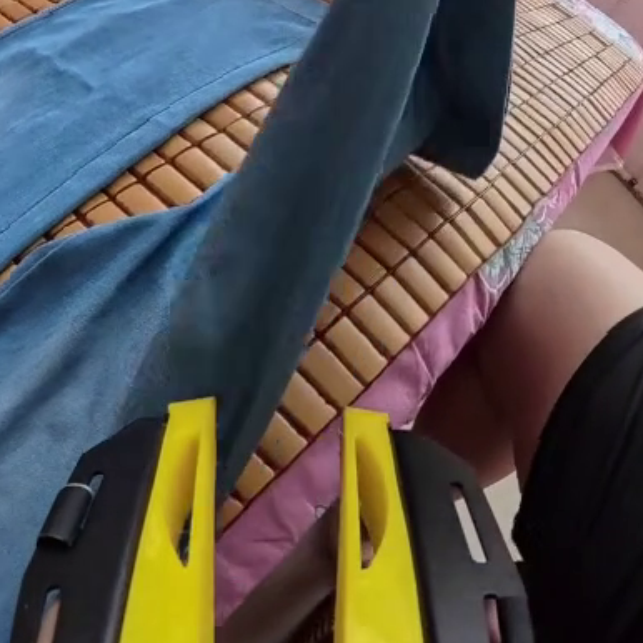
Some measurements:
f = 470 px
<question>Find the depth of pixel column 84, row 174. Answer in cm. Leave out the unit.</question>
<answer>29.7</answer>
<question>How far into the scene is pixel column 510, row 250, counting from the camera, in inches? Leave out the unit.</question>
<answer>15.4</answer>
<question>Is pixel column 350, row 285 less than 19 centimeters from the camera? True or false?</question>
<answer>False</answer>
